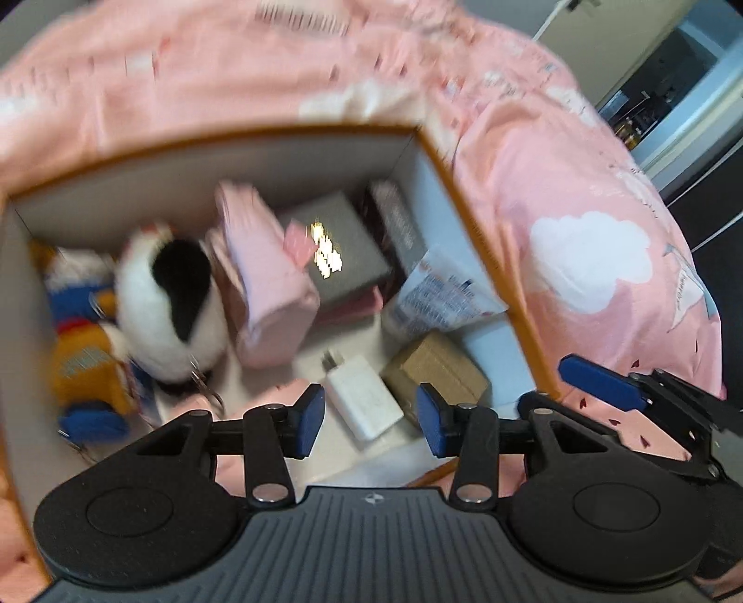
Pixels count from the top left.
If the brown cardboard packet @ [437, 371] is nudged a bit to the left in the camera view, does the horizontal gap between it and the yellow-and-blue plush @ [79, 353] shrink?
yes
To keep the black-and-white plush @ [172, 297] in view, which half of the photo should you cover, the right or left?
right
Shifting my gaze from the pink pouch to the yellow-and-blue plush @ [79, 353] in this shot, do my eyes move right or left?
left
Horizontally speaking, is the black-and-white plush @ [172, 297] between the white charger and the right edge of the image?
no
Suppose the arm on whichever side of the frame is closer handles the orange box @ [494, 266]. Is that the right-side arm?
yes
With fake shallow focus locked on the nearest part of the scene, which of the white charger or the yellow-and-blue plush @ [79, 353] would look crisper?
the yellow-and-blue plush
